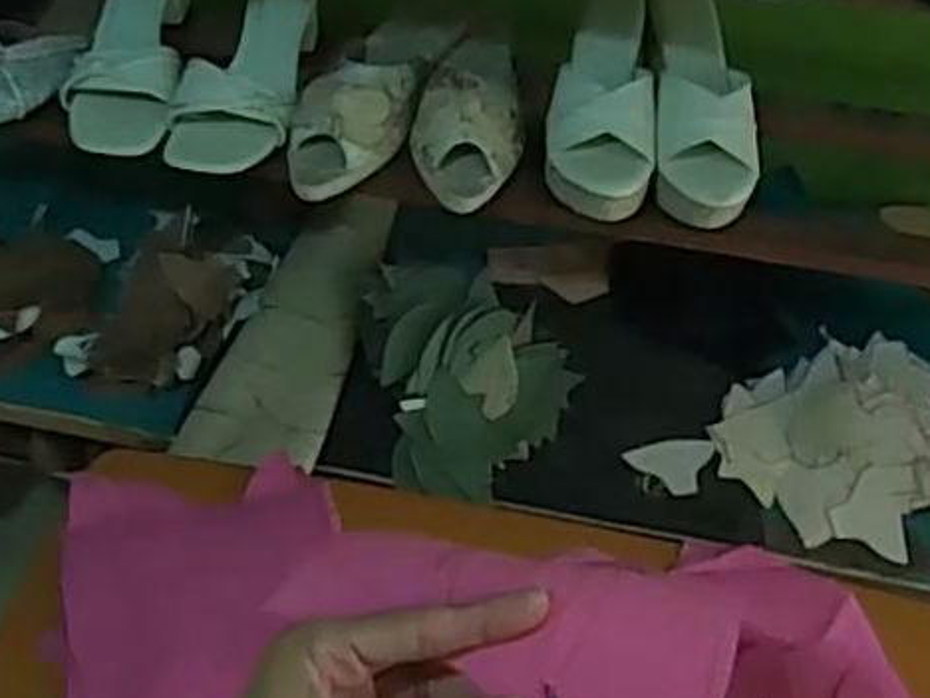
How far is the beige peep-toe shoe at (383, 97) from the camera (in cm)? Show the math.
Edges: (405, 17), (309, 203)
True size parallel to the image plane ≈ 17.4 cm
Size in pixels = √((405 - 309)² + (203 - 17)²) = 209 px
Focal length ≈ 1120 px
Depth = focal length · true size / size in pixels = 1120 · 17.4 / 209 = 93.2 cm
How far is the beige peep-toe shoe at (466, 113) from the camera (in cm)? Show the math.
Edges: (495, 34), (447, 211)
True size parallel to the image plane ≈ 15.3 cm
Size in pixels = √((495 - 447)² + (211 - 34)²) = 183 px
Depth = focal length · true size / size in pixels = 1120 · 15.3 / 183 = 93.6 cm
